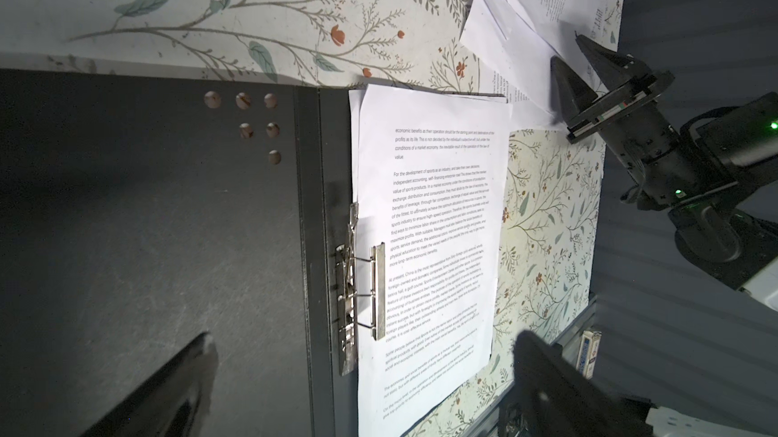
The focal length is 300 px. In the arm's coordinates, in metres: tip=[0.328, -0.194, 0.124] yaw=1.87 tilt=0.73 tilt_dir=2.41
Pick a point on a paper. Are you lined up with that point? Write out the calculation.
Paper: at (431, 149)
Where the gripper would land if it went straight down: (252, 254)
Offset right in the image ≈ 0.154 m
Offset up in the image ≈ 0.054 m
Image right, in the arm's axes = (cos(yaw), sin(yaw)) = (cos(1.87), sin(1.87)) = (-0.295, 0.956)
Image up, in the arm's axes = (-sin(yaw), cos(yaw)) = (-0.956, -0.295)
Move = offset right × image right + offset up × image up = 0.154 × (-0.295, 0.956) + 0.054 × (-0.956, -0.295) = (-0.097, 0.131) m
New position = tip + move = (0.328, -0.194) + (-0.097, 0.131) = (0.231, -0.063) m
Distance to move = √((-0.097)² + 0.131²) = 0.163 m
Lined up (within 0.02 m)? 0.163 ≥ 0.02, so no
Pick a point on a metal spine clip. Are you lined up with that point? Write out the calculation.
Metal spine clip: at (347, 291)
Where the gripper would land if it went straight down: (252, 254)
Offset right in the image ≈ 0.068 m
Offset up in the image ≈ -0.042 m
Image right, in the arm's axes = (cos(yaw), sin(yaw)) = (cos(1.87), sin(1.87)) = (-0.295, 0.956)
Image up, in the arm's axes = (-sin(yaw), cos(yaw)) = (-0.956, -0.295)
Move = offset right × image right + offset up × image up = 0.068 × (-0.295, 0.956) + (-0.042) × (-0.956, -0.295) = (0.020, 0.077) m
New position = tip + move = (0.328, -0.194) + (0.020, 0.077) = (0.348, -0.117) m
Distance to move = √(0.020² + 0.077²) = 0.080 m
Lined up (within 0.02 m)? 0.080 ≥ 0.02, so no
